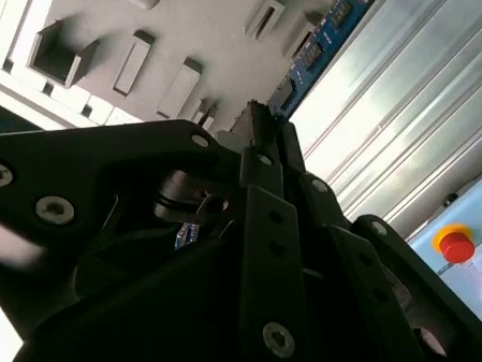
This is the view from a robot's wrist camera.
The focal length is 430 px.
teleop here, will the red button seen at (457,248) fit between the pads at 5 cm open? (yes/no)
Yes
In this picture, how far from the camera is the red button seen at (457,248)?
About 39.1 cm.
